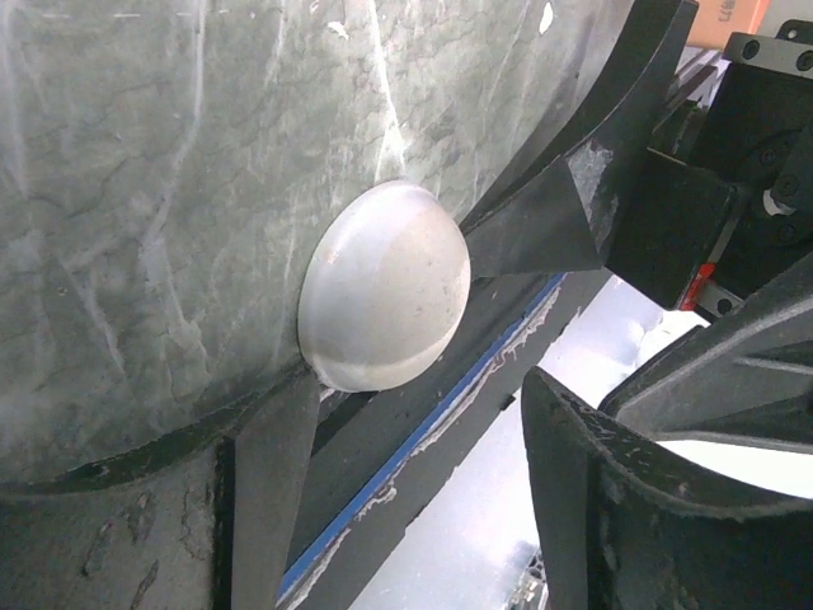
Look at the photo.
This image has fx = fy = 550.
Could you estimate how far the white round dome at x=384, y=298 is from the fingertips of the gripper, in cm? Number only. 2.2
